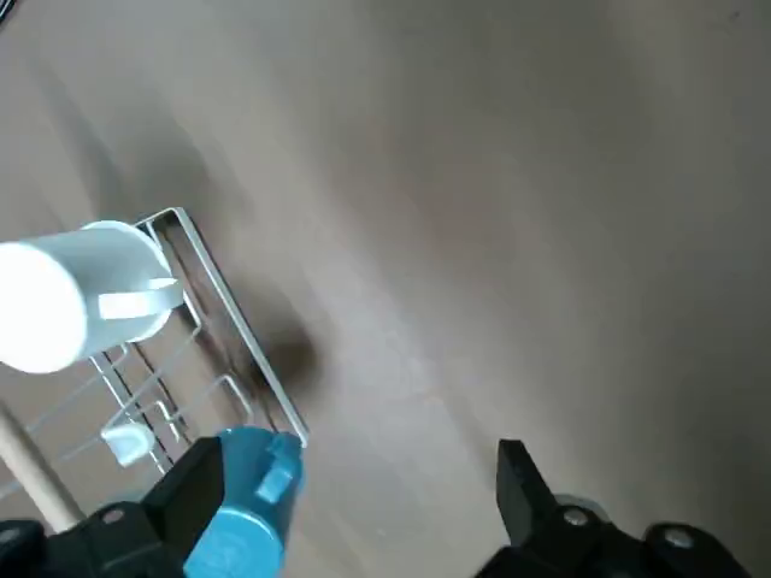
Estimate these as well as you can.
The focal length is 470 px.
The white cup at (78, 294): does the gripper go up or down in its camera picture to point straight at it?
Answer: up
How much space is there between your fingertips and the blue cup at (246, 505) (cm)?
Answer: 12.9 cm
How far must the end effector move forward until its tips are level with the white cup at (78, 294) (cm)?
Answer: 6.7 cm
Looking at the image, is the white cup at (78, 294) situated on the gripper's left or right?
Answer: left
